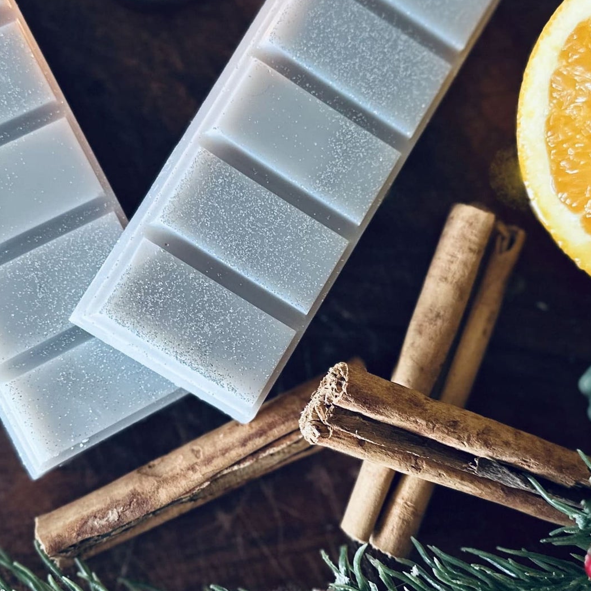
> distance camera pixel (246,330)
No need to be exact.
301 mm
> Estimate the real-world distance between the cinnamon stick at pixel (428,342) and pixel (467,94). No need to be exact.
58 mm
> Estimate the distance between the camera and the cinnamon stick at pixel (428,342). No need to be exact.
309 mm
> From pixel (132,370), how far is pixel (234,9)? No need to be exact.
85 mm
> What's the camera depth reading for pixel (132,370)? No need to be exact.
307 mm
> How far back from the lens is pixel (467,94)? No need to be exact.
325 mm
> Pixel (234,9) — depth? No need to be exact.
326 mm
